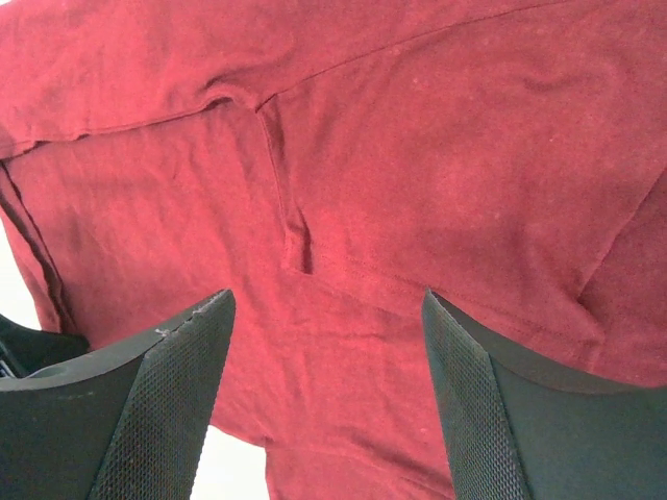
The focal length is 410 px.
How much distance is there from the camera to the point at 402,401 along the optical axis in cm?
25.7

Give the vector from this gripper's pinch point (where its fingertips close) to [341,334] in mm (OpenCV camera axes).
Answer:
(5, 38, 116)

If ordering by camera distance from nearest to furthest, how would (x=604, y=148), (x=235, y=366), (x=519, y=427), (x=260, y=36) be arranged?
(x=519, y=427) < (x=604, y=148) < (x=260, y=36) < (x=235, y=366)

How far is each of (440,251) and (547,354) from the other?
0.241 ft

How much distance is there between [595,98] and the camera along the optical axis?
174 millimetres

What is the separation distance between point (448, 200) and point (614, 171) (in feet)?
0.242

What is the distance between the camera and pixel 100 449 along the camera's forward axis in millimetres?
69

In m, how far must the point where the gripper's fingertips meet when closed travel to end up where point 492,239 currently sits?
0.104

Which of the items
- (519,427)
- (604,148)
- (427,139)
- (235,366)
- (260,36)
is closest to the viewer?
(519,427)

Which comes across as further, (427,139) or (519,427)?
(427,139)

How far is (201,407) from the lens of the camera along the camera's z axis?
11.6 centimetres

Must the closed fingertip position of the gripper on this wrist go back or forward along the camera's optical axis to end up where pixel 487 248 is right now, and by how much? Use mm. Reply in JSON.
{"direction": "forward", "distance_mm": 62}

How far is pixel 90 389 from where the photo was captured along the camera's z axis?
0.066 metres

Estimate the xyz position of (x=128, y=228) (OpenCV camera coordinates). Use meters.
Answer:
(-0.176, -0.015, 0.334)

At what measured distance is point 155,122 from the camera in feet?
0.944

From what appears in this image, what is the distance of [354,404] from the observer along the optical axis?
27.4cm

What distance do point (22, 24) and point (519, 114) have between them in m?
0.390

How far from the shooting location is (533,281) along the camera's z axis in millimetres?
203

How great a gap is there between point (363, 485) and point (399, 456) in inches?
1.73

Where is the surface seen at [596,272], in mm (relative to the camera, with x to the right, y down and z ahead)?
(120, 12, 192)

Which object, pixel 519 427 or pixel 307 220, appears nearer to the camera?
pixel 519 427

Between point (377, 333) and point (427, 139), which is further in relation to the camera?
point (377, 333)

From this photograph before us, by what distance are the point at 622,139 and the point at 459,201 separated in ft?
0.245

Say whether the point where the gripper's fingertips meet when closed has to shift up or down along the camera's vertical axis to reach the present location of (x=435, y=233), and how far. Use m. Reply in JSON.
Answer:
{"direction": "up", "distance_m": 0.026}

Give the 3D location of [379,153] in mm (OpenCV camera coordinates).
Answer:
(20, -51, 223)

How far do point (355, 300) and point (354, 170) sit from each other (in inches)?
3.11

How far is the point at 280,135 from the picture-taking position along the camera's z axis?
246mm
